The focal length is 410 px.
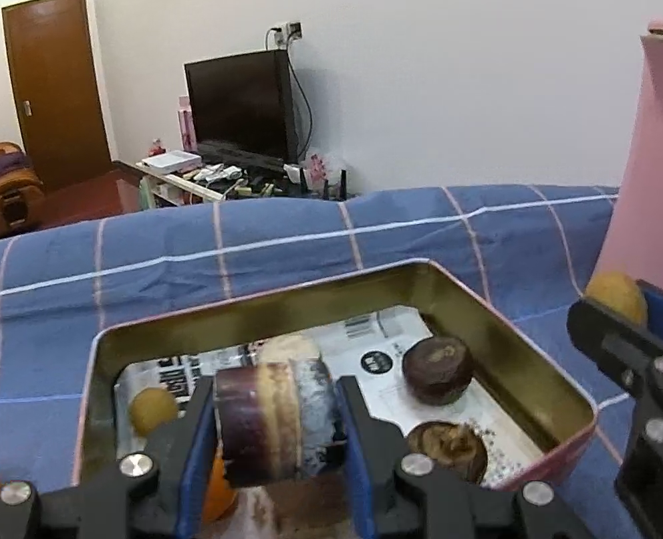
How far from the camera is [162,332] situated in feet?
0.685

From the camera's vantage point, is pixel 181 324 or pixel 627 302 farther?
pixel 181 324

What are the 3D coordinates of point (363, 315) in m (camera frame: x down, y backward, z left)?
(0.029, -0.261, -0.021)

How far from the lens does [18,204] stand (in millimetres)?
2405

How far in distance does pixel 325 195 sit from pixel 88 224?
995 mm

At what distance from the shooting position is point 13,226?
241.4 centimetres

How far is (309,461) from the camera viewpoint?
0.302 feet

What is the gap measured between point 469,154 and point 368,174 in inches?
16.89

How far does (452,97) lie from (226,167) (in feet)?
3.521

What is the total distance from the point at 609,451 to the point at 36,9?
15.458ft

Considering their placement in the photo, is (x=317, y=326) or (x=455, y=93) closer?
(x=317, y=326)

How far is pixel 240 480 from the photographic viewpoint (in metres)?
0.090

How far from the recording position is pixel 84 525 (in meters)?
0.050

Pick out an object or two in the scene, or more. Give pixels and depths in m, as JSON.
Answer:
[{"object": "tin", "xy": [522, 341], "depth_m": 0.177}, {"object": "purple fruit", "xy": [271, 421], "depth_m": 0.091}]

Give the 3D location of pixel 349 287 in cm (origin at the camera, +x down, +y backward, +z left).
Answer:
(1.1, -24.5, -1.1)

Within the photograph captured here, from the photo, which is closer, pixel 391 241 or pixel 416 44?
pixel 391 241

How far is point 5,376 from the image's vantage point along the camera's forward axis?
0.209 metres

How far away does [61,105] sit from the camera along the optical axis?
3243mm
